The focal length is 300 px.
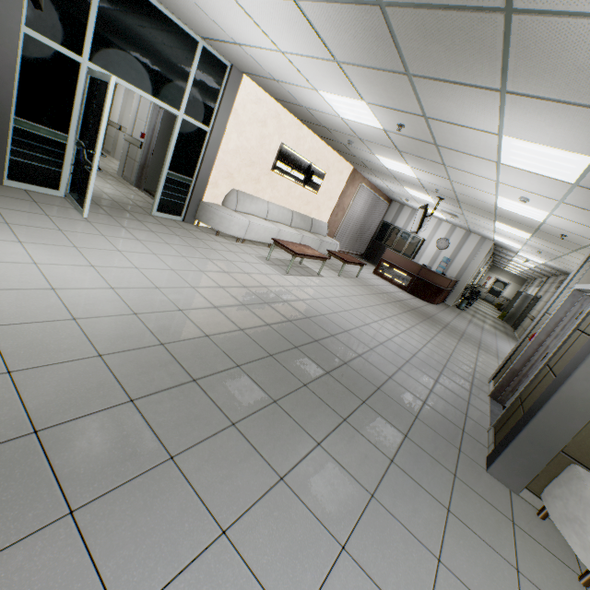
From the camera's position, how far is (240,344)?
3160mm

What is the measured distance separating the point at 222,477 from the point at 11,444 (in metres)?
1.07

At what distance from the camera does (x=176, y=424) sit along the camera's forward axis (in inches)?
76.9

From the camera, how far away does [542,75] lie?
2.40 metres

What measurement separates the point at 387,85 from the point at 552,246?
7828mm

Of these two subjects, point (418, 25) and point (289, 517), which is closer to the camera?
point (289, 517)

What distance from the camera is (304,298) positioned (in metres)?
5.53

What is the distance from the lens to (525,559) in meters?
2.19

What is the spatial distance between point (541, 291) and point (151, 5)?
19185 mm

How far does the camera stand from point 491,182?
5473 mm

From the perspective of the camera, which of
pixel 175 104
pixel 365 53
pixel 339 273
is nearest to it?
pixel 365 53

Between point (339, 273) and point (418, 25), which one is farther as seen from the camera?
point (339, 273)

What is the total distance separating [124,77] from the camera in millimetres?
4723

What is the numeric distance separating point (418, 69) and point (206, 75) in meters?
4.27

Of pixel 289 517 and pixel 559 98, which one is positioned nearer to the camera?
pixel 289 517

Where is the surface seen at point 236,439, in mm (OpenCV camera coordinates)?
(-407, 1003, 2051)

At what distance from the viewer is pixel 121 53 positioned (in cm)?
454

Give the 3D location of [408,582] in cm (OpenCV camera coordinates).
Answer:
(65, 163, 168)

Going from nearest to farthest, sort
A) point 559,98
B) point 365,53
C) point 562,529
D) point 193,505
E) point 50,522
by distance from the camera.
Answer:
point 50,522 < point 193,505 < point 562,529 < point 559,98 < point 365,53

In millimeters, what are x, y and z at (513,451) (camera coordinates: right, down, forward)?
(2113, 1508, 2848)

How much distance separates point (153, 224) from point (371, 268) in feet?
34.0

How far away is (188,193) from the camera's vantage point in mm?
6586

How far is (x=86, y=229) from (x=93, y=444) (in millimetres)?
3569
